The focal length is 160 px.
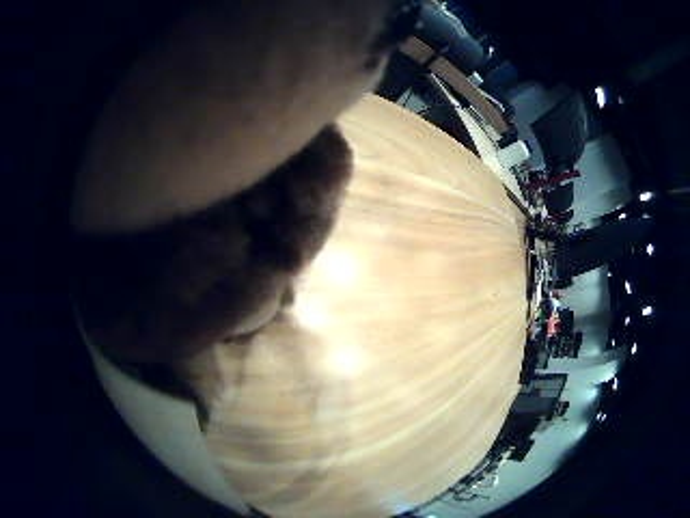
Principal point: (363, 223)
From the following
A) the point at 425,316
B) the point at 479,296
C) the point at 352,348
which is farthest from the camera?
the point at 479,296

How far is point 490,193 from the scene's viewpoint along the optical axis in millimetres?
188

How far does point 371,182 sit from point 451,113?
0.60 m

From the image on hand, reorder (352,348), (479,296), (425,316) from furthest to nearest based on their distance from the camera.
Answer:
(479,296)
(425,316)
(352,348)

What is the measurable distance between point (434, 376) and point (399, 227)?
0.10 m

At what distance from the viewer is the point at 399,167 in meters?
0.11

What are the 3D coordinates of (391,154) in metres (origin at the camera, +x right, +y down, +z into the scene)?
(0.022, -0.060, 0.106)

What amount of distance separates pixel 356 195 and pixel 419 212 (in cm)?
4.5

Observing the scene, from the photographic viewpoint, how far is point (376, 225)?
0.09m

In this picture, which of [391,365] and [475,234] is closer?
[391,365]

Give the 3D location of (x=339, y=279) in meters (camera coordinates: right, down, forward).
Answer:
(-0.009, 0.018, 0.070)

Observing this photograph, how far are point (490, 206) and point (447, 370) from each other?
19.6cm

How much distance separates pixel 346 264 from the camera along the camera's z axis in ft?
0.24

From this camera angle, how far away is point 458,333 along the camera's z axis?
95mm

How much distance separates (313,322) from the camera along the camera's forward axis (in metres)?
0.06

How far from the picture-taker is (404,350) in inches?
2.92

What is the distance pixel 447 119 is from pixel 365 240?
69.5 centimetres

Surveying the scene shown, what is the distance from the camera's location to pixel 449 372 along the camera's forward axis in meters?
0.08

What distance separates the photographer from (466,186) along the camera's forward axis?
0.491 feet

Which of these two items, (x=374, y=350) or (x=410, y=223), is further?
(x=410, y=223)

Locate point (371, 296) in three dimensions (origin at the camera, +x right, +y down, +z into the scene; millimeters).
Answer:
(5, 28, 74)

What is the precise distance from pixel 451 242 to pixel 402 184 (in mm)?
57

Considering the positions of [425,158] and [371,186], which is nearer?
[371,186]
